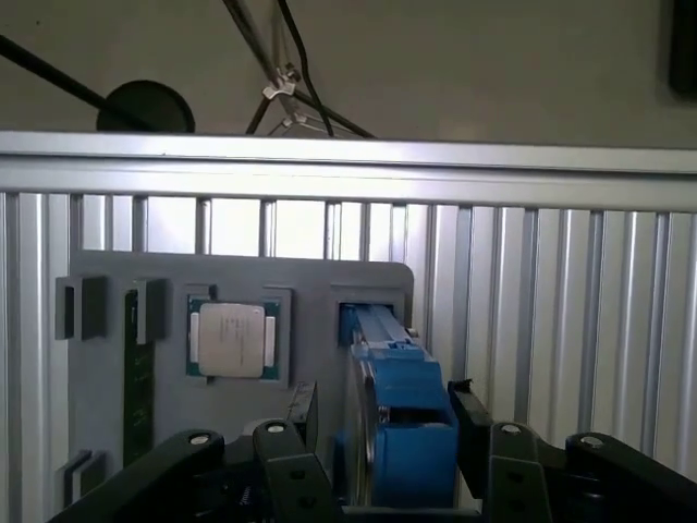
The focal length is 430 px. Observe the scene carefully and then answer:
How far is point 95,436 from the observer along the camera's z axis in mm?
260

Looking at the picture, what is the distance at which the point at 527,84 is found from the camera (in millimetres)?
1059

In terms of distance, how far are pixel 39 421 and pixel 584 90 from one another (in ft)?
4.052

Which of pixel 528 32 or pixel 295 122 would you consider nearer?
pixel 295 122

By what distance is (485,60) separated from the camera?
1.057 meters

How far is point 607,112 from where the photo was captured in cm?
106.2

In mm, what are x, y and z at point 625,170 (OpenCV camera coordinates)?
(170, -59, 261)

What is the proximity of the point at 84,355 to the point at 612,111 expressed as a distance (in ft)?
4.033

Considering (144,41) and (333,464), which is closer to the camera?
(333,464)

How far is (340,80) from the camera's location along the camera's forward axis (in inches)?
41.73

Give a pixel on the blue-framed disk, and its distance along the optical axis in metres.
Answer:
(398, 409), 0.115 metres

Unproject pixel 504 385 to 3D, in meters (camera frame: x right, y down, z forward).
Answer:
(0.096, 0.072, 0.264)

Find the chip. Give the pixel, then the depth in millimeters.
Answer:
(231,339), 244 millimeters

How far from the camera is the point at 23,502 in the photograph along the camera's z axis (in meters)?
0.265

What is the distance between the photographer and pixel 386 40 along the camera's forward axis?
1.056 meters

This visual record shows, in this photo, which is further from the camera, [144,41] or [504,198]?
[144,41]

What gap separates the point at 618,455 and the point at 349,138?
0.213 meters

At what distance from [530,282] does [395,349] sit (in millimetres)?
156

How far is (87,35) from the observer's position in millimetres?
1088
